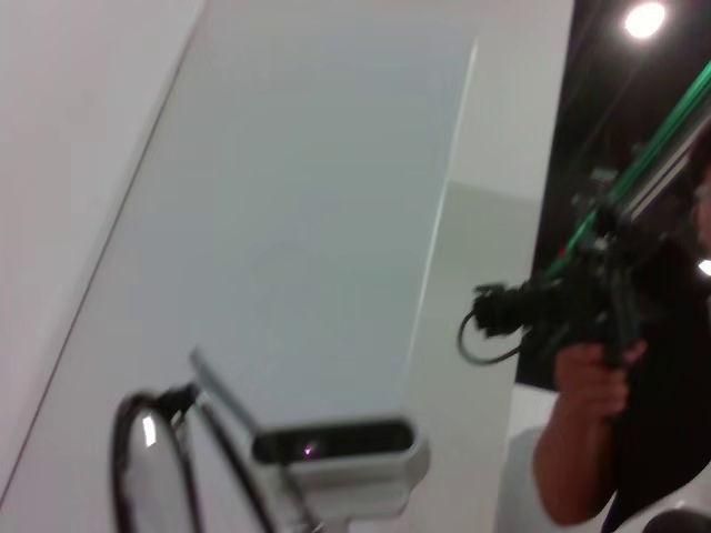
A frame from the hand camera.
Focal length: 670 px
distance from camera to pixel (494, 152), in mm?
approximately 2116 millimeters

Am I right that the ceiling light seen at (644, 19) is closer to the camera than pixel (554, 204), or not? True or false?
true

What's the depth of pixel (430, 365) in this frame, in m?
approximately 1.903 meters

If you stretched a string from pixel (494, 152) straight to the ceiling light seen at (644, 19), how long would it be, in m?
approximately 1.987 meters

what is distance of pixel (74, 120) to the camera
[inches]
approximately 27.5 inches

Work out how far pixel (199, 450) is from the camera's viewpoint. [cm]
approximately 74.0 centimeters

